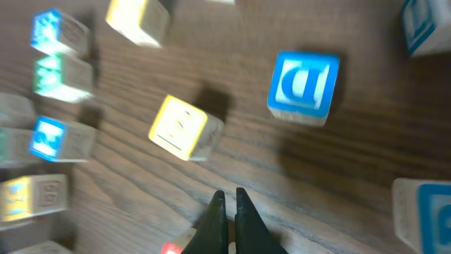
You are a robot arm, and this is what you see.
Q1. How wide is the cube at (185, 130) from the gripper's point of view, in m? Number only.
A1. 0.041

Q2. Can you measure the cube at (185, 130) to the cream fish block at (138, 17), in m? Number only.
A2. 0.092

Q3. how far away is the cream fish block at (138, 17) from the camera in this shot
Report lengths in m. Number only.
A3. 0.160

